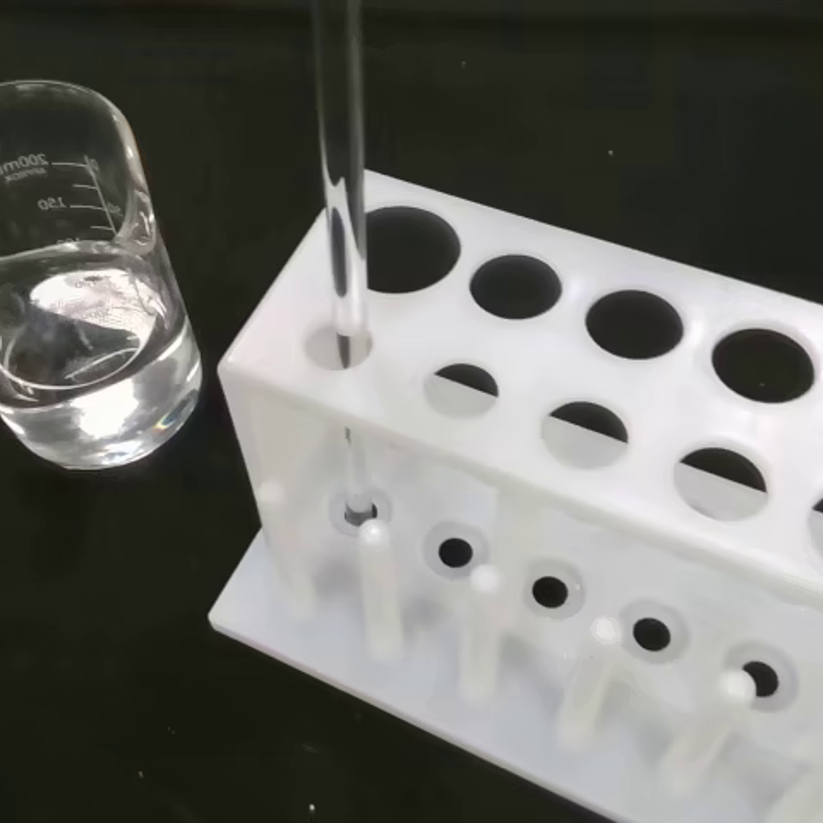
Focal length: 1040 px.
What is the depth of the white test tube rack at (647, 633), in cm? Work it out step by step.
Real span: about 13.2 cm
Edges: (505, 766), (655, 258)
Span in pixels = sqrt((655 - 505)^2 + (766 - 258)^2) = 530 px
Depth = focal length * real span / span in pixels = 1040 * 13.2 / 530 = 25.9 cm
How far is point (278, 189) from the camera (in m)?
0.39
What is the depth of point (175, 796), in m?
0.27
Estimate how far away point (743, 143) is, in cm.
38.7
